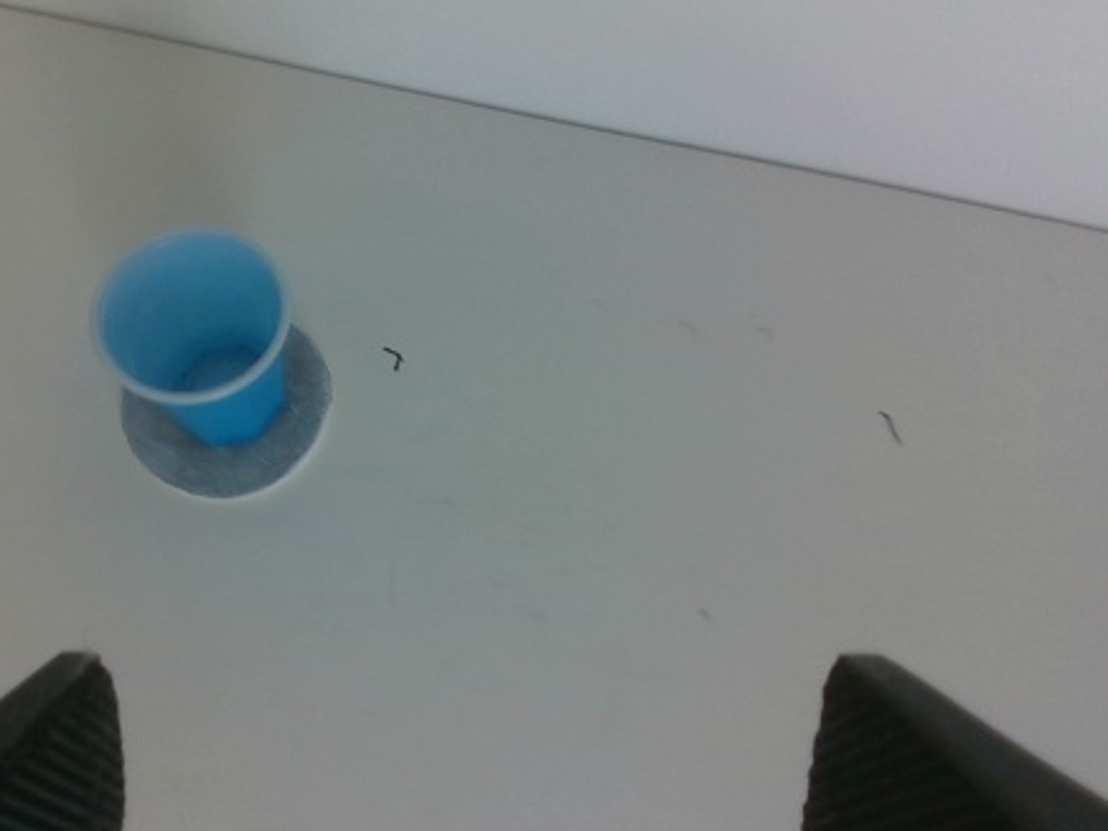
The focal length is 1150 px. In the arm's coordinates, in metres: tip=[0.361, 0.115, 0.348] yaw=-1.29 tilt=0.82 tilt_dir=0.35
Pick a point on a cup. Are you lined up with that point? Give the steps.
Cup: pixel (196, 331)
Going straight down, the gripper lands: below the image
Gap right in the image ≈ -0.116 m
Gap up in the image ≈ 0.222 m
Image right, in the arm's axes = (cos(yaw), sin(yaw)) = (cos(-1.29), sin(-1.29)) = (0.277, -0.961)
Image up, in the arm's axes = (-sin(yaw), cos(yaw)) = (0.961, 0.277)
Move = gap right × image right + gap up × image up = -0.116 × (0.277, -0.961) + 0.222 × (0.961, 0.277) = (0.181, 0.173) m
New position = tip + move = (0.361, 0.115) + (0.181, 0.173) = (0.542, 0.288) m
Length of the move = √(0.181² + 0.173²) = 0.250 m
Lined up (within 0.02 m)? 0.250 ≥ 0.02, so no
